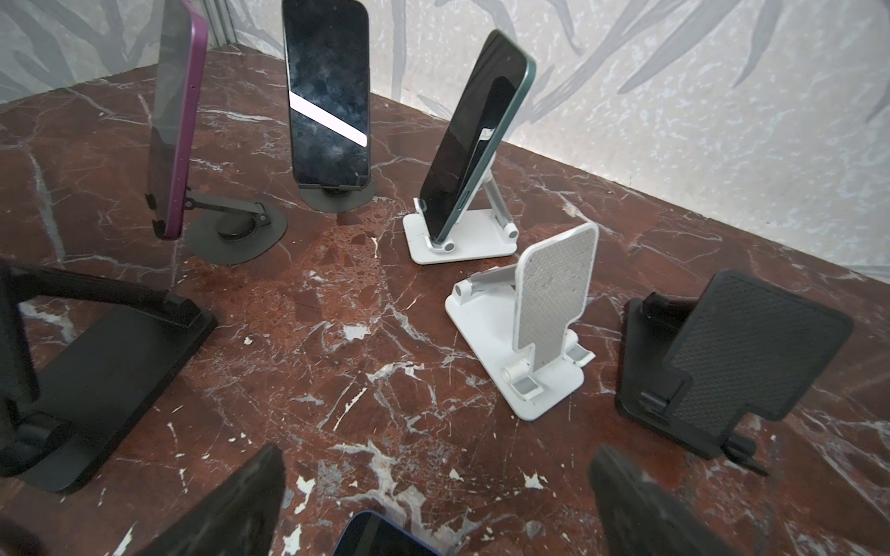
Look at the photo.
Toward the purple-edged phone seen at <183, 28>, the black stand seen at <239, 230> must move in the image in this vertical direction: up.
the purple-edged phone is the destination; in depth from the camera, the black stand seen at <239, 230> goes closer
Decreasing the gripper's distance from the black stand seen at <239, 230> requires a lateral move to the left.
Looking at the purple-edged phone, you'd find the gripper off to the right in this shot.
